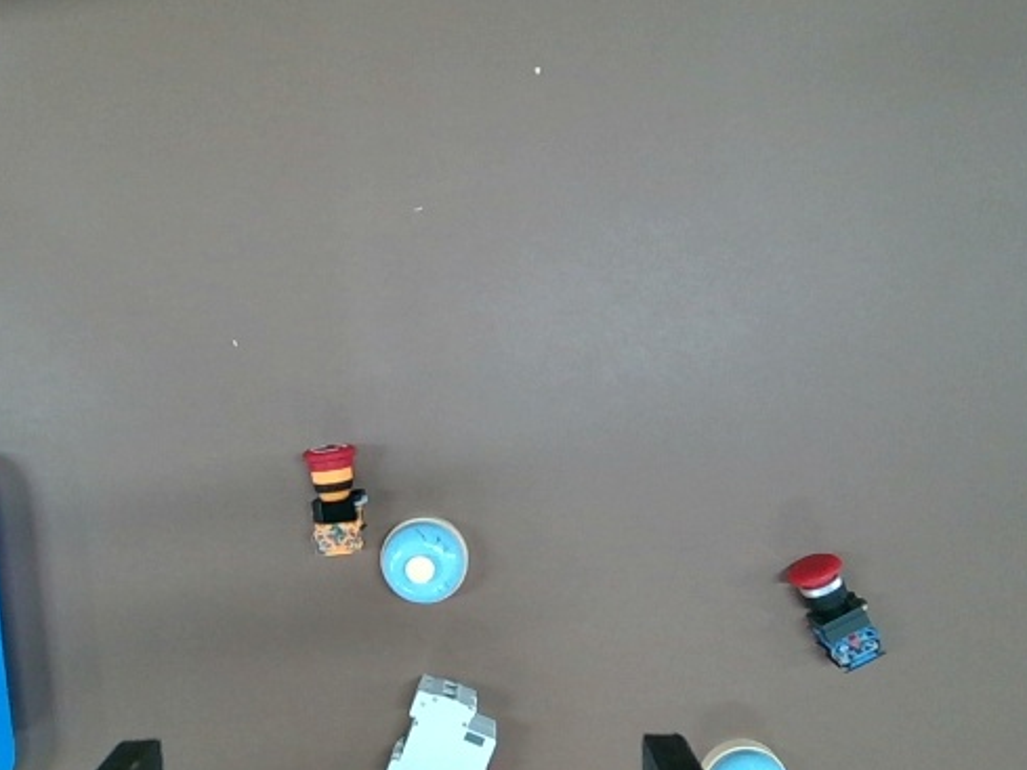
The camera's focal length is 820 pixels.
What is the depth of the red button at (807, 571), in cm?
55.2
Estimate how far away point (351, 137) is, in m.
0.585
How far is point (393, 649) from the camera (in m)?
0.618
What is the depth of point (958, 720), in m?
0.599
